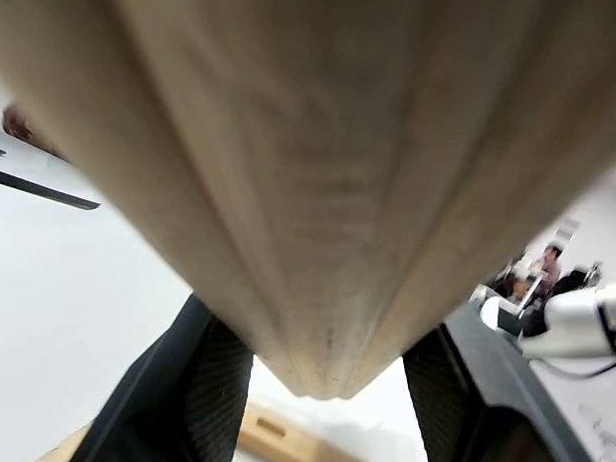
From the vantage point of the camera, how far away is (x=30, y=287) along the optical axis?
14.49 inches

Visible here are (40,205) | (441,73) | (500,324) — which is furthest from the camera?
(40,205)

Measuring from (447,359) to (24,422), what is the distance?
0.322 meters

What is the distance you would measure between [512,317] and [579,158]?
41.1 cm

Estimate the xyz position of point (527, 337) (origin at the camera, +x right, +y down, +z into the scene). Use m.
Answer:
(0.257, 0.124, 0.339)

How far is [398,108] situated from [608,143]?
0.027 meters

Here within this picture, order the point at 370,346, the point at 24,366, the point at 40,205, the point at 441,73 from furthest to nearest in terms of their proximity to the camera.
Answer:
the point at 40,205
the point at 24,366
the point at 370,346
the point at 441,73

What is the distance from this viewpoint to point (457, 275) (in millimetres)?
51

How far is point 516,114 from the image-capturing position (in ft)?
0.118

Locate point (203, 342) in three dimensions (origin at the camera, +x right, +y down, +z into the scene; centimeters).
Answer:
(-2.1, 2.2, 6.0)

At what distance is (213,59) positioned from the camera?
0.036 metres

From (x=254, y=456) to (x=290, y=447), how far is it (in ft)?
0.109

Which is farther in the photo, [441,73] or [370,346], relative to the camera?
[370,346]

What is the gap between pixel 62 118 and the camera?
0.127 feet

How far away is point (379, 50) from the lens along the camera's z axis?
0.112ft

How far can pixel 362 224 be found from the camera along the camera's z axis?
4.5 centimetres

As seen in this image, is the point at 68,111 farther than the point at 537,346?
No

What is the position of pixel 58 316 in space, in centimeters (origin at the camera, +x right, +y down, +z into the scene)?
(-28.1, 9.6, 34.2)

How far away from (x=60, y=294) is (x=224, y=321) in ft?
1.405

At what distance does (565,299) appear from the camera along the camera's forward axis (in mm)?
328

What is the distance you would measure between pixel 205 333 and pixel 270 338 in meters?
0.015

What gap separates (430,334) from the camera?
0.064m
